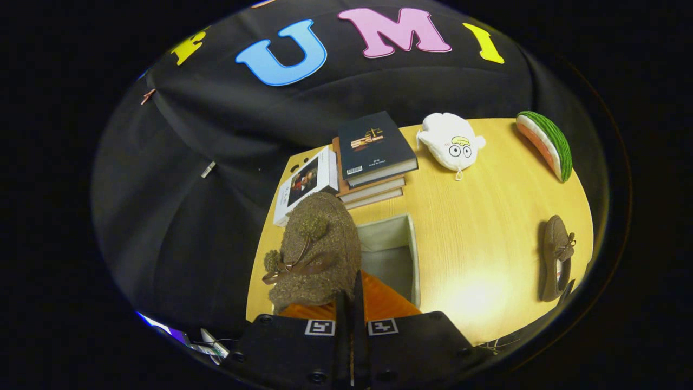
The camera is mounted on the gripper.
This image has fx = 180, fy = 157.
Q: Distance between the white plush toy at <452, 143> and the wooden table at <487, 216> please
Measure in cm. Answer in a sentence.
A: As the crow flies, the white plush toy at <452, 143> to the wooden table at <487, 216> is 21.6 cm.
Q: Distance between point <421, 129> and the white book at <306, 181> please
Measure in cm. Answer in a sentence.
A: As the crow flies, point <421, 129> to the white book at <306, 181> is 48.2 cm.
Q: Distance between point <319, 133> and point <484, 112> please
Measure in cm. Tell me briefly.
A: As the crow flies, point <319, 133> to point <484, 112> is 79.0 cm.
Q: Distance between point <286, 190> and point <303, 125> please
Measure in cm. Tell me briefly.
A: As the crow flies, point <286, 190> to point <303, 125> is 35.6 cm.
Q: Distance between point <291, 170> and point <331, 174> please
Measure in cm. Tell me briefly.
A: As the crow flies, point <291, 170> to point <331, 174> is 38.9 cm.
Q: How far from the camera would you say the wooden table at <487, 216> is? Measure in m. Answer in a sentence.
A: Looking through the camera, the wooden table at <487, 216> is about 0.318 m away.
